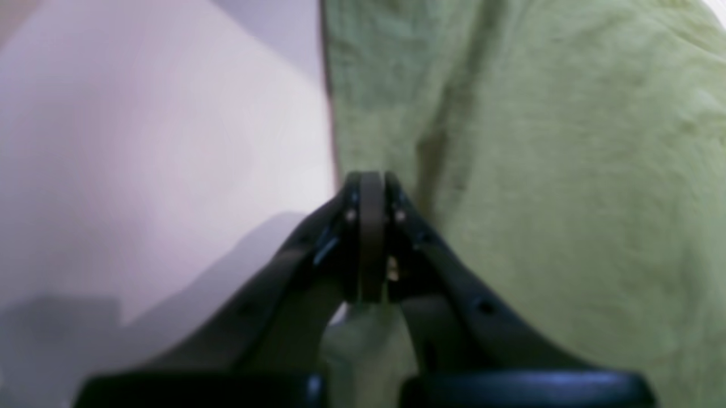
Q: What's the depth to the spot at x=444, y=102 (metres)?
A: Its depth is about 0.186 metres.
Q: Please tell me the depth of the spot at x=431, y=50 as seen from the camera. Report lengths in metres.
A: It's about 0.187 metres away.
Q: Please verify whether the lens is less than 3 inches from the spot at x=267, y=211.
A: No
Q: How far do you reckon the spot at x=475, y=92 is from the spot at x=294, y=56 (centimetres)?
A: It's about 11.1 centimetres.
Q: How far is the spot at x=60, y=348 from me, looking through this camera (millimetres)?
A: The camera is 118 millimetres from the spot at x=60, y=348.
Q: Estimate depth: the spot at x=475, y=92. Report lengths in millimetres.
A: The spot at x=475, y=92 sits about 193 millimetres away.
